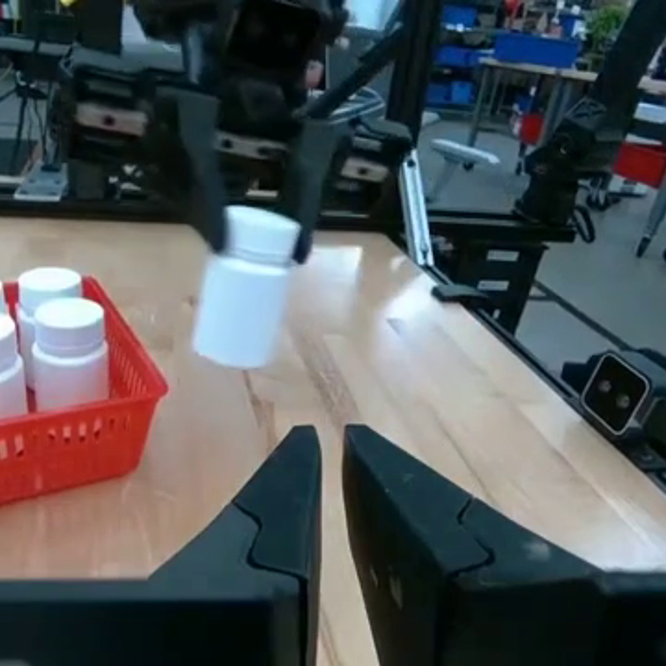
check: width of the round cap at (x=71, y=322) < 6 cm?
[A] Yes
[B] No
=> A
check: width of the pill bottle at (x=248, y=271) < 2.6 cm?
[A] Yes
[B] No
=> B
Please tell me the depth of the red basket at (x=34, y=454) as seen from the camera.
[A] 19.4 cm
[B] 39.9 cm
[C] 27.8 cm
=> C
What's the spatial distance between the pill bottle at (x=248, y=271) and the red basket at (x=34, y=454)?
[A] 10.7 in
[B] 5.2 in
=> B
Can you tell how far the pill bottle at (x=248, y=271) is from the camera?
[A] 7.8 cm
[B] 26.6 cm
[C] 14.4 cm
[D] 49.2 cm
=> B
